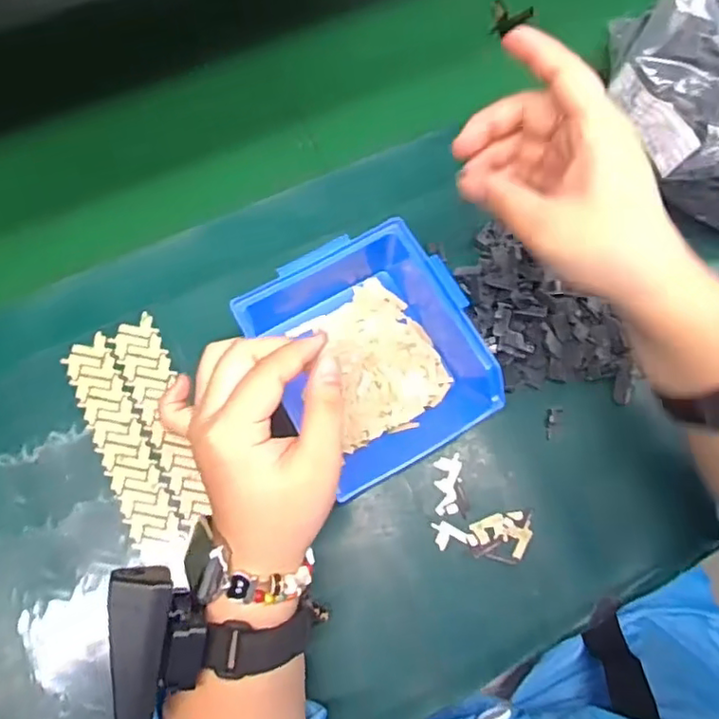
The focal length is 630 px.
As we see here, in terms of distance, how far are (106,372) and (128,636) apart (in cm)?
18.8

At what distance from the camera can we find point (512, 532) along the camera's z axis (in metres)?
0.41

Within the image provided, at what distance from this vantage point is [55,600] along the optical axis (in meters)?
0.39

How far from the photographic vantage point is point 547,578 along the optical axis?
398mm

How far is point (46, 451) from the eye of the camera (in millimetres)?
408

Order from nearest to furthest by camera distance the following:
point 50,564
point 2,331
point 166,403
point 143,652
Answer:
1. point 143,652
2. point 166,403
3. point 50,564
4. point 2,331

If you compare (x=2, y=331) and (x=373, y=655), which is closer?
(x=373, y=655)

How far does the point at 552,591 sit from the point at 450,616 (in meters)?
0.07

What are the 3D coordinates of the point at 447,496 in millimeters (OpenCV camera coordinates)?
(58, 90, 412)

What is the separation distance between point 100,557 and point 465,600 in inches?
9.10

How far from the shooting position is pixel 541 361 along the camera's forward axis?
16.98 inches

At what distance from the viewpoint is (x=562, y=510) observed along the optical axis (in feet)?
1.34

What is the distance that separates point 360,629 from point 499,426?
0.16 meters

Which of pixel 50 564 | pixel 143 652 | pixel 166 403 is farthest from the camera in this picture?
pixel 50 564

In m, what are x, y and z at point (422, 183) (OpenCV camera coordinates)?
(0.045, -0.125, 0.446)

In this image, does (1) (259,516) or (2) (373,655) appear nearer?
(1) (259,516)

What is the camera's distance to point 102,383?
41.9 centimetres

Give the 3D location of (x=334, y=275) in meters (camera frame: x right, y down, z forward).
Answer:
(-0.018, -0.059, 0.442)

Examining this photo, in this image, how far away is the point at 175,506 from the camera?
40.1cm

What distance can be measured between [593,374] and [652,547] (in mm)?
119

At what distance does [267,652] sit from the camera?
0.31m

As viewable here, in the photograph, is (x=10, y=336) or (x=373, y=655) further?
(x=10, y=336)

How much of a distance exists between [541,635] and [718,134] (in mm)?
323
